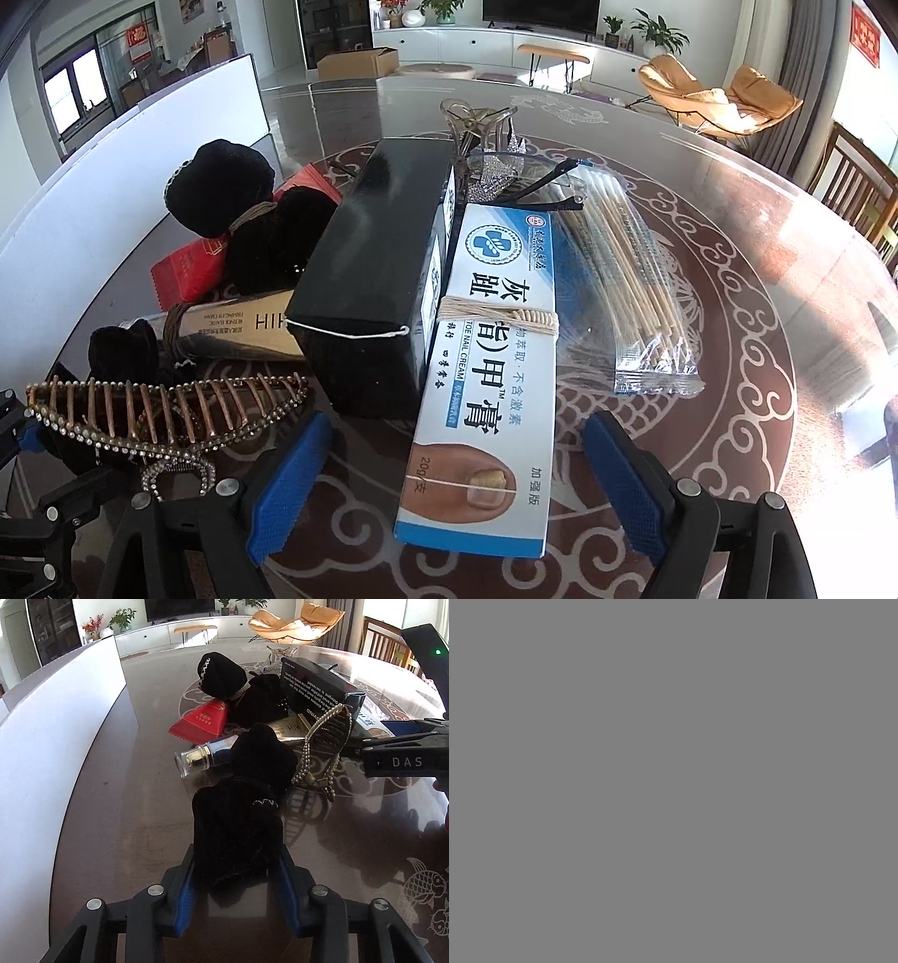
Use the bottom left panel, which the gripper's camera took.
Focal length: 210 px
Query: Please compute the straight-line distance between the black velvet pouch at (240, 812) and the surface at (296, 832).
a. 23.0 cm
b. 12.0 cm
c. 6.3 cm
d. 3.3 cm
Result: c
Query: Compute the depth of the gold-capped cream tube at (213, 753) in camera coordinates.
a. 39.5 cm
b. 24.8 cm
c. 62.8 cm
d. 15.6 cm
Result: d
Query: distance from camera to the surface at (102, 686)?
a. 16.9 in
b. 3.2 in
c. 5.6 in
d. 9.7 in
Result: d
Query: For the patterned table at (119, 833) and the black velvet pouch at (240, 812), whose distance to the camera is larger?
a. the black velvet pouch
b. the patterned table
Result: b
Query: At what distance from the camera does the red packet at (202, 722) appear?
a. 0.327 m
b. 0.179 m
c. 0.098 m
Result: b
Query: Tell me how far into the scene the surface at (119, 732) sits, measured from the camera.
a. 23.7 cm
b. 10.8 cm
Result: a
